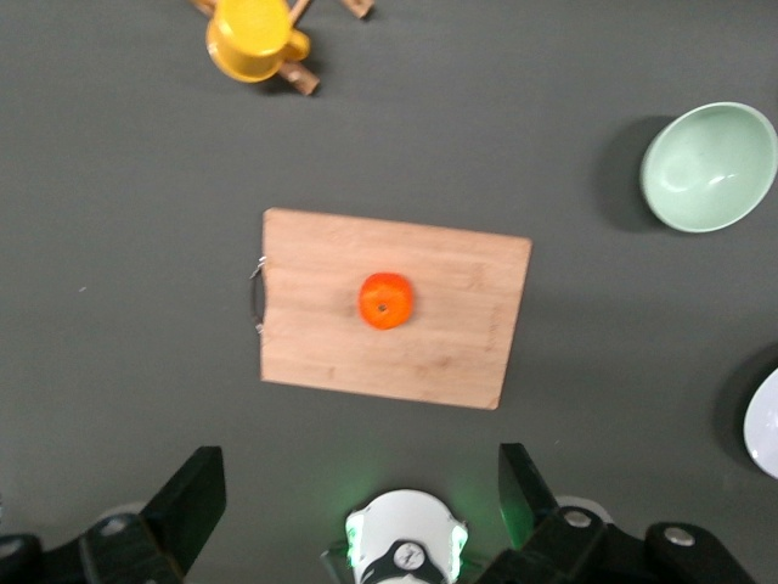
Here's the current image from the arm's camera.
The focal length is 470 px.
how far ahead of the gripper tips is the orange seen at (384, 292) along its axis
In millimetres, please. Around 392 millimetres
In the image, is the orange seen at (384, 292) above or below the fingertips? Above
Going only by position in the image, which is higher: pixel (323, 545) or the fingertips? The fingertips
